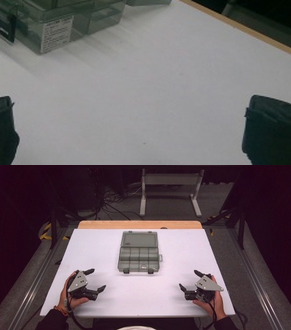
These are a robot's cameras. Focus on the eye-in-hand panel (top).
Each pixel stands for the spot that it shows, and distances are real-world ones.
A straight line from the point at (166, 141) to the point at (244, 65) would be 18.9 cm long.
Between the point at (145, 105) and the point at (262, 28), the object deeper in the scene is the point at (262, 28).
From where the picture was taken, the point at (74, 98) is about 18.4 cm away.
